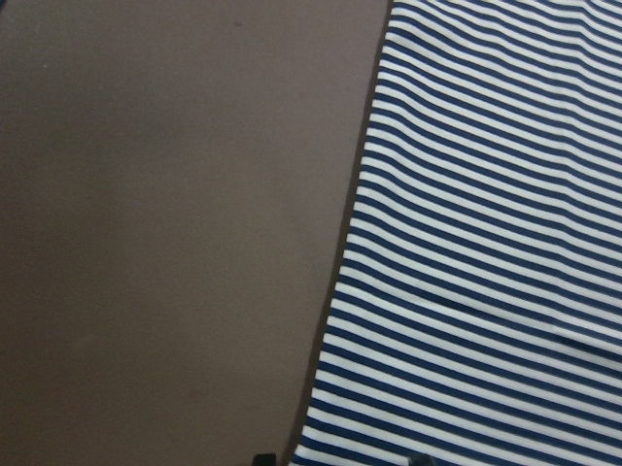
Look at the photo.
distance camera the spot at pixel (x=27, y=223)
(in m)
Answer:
0.162 m
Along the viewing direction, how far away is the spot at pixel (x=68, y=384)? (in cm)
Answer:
15.3 cm
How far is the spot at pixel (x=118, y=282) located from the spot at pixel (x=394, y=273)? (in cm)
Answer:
10.1 cm
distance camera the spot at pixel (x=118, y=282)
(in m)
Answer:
0.162 m
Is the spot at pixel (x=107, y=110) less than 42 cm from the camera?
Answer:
yes
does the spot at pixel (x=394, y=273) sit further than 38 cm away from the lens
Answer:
no
